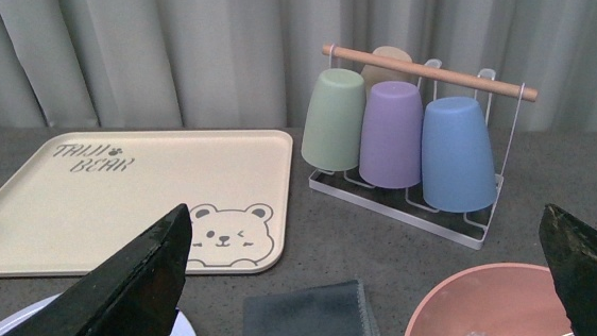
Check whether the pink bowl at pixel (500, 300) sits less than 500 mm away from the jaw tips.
yes
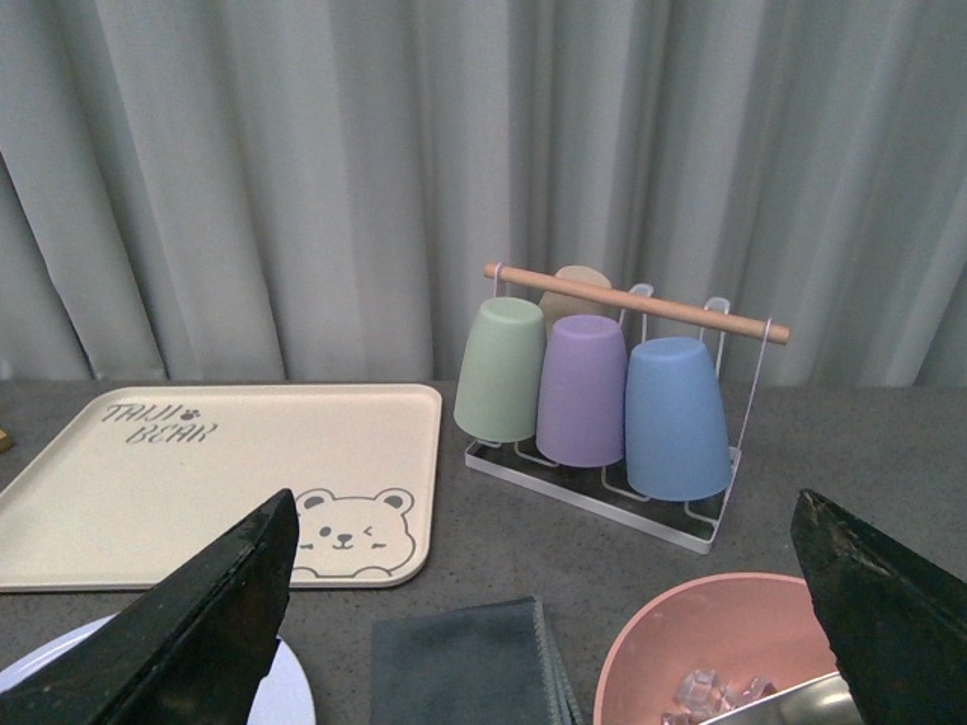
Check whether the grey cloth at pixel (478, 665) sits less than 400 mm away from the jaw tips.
yes
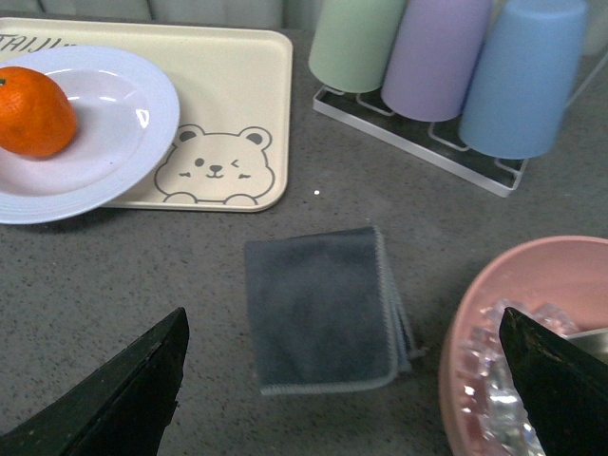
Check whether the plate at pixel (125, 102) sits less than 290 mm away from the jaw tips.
no
